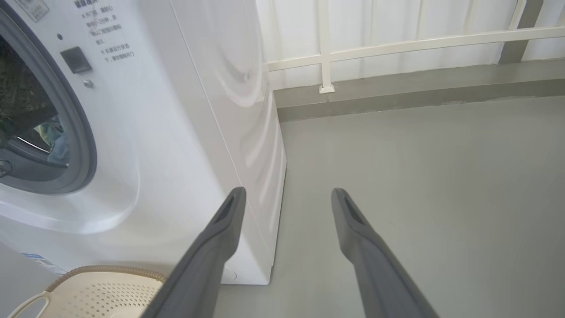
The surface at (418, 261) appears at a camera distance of 45 cm.
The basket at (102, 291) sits 45 cm from the camera.
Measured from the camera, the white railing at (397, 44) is 94 cm away.
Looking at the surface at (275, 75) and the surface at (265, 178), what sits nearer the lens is the surface at (265, 178).
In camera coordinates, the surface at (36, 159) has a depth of 38 cm.
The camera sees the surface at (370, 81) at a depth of 109 cm.
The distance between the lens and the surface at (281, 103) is 106 cm.
